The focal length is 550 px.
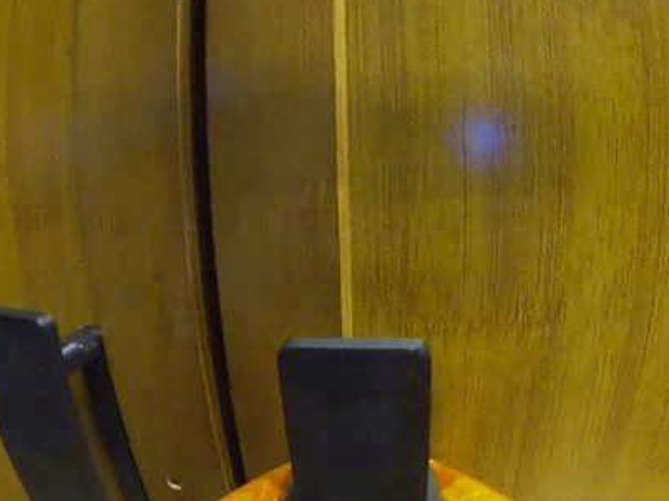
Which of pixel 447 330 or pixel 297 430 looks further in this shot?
pixel 447 330

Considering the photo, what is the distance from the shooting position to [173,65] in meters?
0.12

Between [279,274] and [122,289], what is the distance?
4.6cm

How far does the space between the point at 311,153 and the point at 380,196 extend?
0.03 meters

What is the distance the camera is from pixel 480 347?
5.86 inches

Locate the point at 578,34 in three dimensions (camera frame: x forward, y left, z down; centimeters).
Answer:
(12.1, -6.6, -6.6)

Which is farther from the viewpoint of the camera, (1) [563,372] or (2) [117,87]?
(1) [563,372]

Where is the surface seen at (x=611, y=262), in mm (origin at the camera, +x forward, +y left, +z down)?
(134, -77, 5)

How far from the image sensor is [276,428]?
0.14 m

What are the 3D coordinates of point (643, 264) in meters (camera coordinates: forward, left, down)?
(0.133, -0.088, 0.005)

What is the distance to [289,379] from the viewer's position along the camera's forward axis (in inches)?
3.90

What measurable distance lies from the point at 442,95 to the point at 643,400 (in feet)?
0.43

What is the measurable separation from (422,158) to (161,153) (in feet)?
0.22

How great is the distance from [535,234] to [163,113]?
0.336 ft

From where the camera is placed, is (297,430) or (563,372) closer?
(297,430)

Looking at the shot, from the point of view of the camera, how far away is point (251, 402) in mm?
139

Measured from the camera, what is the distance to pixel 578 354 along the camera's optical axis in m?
0.15

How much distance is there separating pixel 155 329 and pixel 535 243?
0.11m

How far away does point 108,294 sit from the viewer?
0.454 feet

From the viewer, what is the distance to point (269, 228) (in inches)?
4.94

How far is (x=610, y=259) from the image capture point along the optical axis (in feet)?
0.44
